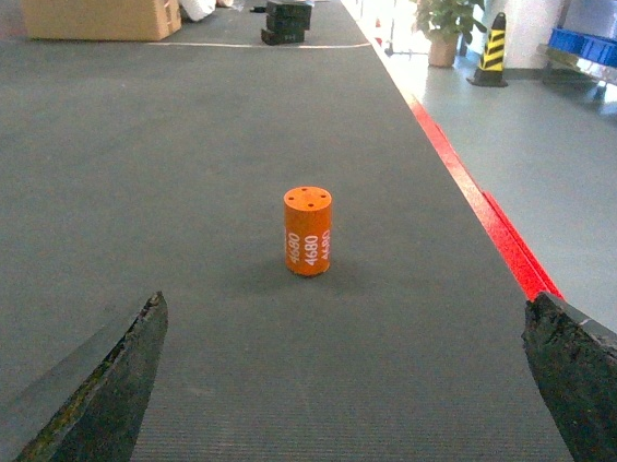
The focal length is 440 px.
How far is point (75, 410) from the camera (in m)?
0.067
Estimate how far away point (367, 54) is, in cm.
134.8
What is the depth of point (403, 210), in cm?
55.7
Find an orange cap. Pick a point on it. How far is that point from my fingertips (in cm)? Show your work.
Where the fingertips would meet: pixel (340, 308), depth ~ 10.1 cm
Orange cap: pixel (307, 231), depth ~ 40.7 cm
Forward = object depth - fingertip depth = 40.7 - 10.1 = 30.6 cm
Right of the fingertips ~ -0.4 cm
Down from the fingertips ~ -0.3 cm
Straight-line distance = sqrt(forward**2 + right**2 + down**2) = sqrt(30.6**2 + (-0.4)**2 + (-0.3)**2) = 30.6 cm
